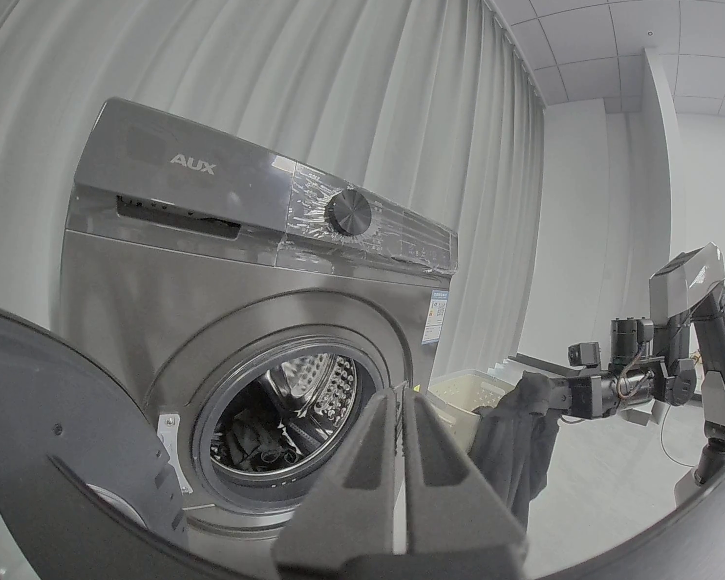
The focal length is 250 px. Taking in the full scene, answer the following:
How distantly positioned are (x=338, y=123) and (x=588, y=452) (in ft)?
6.04

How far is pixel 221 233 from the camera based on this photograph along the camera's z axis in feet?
0.78

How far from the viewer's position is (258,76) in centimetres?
55.4

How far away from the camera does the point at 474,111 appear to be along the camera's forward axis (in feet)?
3.82

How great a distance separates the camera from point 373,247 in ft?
1.17

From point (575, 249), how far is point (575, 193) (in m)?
0.61

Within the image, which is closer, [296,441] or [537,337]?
[296,441]

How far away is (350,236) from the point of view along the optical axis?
328 millimetres

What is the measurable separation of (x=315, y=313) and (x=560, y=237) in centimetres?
275.0

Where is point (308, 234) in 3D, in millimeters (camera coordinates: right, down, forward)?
(-64, -63, 288)

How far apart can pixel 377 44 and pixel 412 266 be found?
95.4cm

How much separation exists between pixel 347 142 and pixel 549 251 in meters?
2.41

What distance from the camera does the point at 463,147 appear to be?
3.754ft

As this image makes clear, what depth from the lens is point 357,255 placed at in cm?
34.4

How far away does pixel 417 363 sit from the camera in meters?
0.50

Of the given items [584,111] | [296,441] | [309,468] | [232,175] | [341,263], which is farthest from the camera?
[584,111]

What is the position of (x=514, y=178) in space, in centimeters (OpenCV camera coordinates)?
(117.5, -85.2, 163.9)

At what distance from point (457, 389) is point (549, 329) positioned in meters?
1.80

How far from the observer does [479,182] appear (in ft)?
4.25

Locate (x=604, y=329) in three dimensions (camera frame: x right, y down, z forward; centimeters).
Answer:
(226.8, 45.6, 178.2)

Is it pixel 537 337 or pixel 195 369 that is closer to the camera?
pixel 195 369

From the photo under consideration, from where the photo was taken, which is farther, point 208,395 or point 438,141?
point 438,141

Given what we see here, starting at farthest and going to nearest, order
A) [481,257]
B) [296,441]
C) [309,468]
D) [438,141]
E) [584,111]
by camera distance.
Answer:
[584,111] > [481,257] > [438,141] > [296,441] > [309,468]
